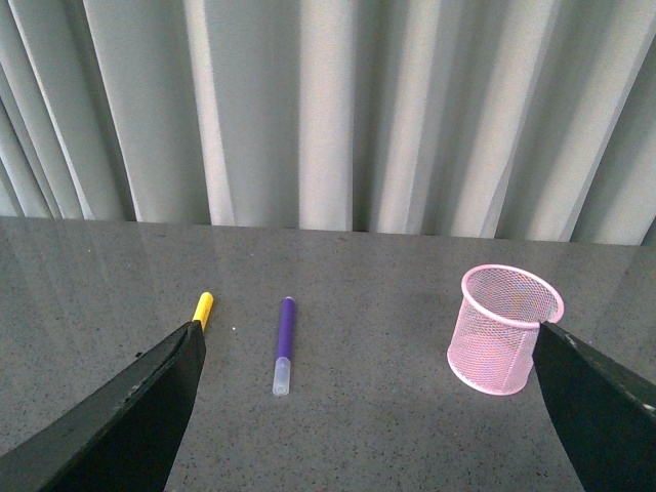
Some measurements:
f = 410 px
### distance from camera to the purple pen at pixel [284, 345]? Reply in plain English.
The depth of the purple pen at pixel [284, 345] is 429 millimetres.

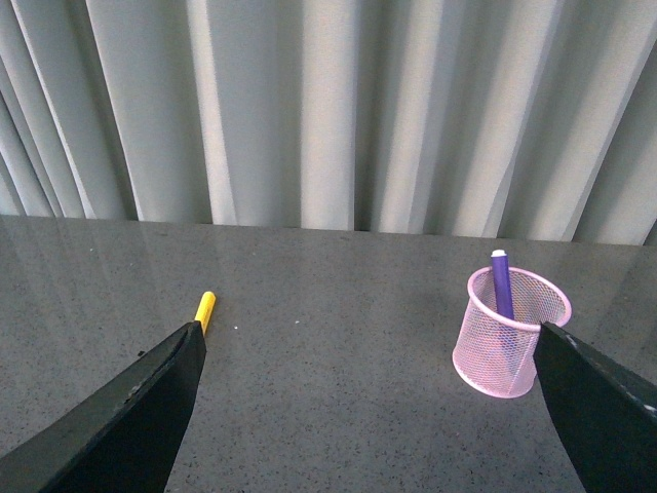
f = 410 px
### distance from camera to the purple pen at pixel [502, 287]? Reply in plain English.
The depth of the purple pen at pixel [502, 287] is 397 millimetres.

